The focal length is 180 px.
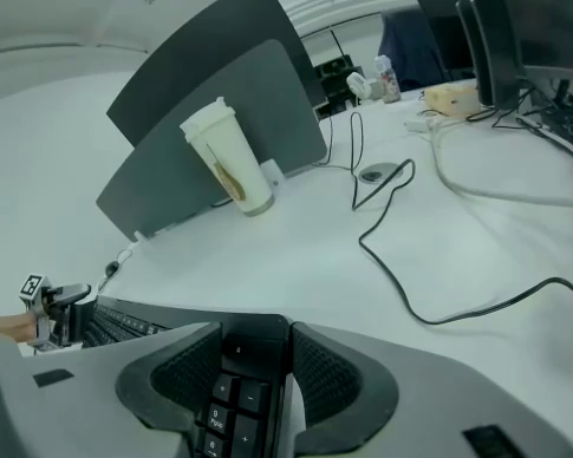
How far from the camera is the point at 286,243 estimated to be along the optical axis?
22.9cm

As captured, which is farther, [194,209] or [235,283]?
[194,209]

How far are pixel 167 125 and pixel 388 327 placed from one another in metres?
0.492

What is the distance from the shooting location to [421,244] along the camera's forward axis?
0.480 feet

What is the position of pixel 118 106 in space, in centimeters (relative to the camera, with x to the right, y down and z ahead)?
(-52.4, -40.7, 36.0)

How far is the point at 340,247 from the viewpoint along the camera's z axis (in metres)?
0.188

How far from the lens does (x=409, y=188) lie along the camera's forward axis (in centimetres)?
20.7

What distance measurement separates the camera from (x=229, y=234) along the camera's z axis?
1.033 ft

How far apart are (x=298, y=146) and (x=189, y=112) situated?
9.32 inches

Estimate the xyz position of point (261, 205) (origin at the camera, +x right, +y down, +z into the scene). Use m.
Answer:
(-0.044, -0.041, 0.314)

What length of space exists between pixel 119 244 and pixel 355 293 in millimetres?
1299

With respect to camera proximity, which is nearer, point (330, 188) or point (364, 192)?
point (364, 192)

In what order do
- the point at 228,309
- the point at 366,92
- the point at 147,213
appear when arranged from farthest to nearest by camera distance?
the point at 366,92 > the point at 147,213 > the point at 228,309

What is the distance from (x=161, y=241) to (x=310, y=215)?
19.11 inches

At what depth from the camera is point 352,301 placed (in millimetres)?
138

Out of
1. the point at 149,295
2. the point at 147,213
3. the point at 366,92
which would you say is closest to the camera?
the point at 149,295

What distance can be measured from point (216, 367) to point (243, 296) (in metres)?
0.101

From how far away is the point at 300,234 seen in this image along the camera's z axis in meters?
0.232

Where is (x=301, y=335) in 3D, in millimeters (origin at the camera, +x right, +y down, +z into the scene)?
(10, 59, 90)

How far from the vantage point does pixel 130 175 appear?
0.391 metres

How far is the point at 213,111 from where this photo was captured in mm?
219

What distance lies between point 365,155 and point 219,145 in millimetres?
267

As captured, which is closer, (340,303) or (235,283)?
(340,303)
